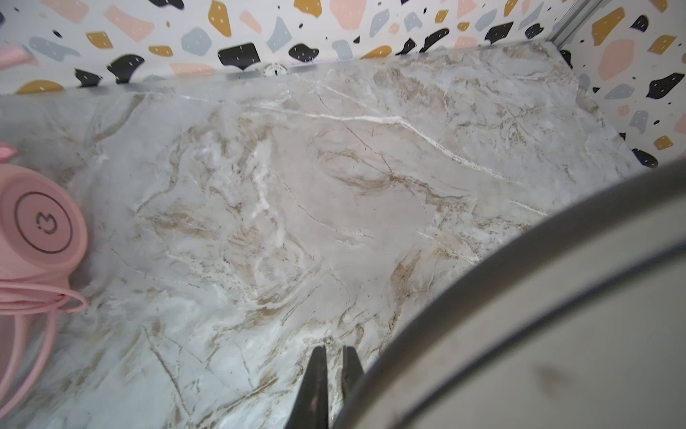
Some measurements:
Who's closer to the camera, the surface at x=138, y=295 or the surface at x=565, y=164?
The surface at x=138, y=295.
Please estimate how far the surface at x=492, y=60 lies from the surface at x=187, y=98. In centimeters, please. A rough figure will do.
53 cm.
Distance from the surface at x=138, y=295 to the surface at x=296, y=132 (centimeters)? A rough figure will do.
26 cm.
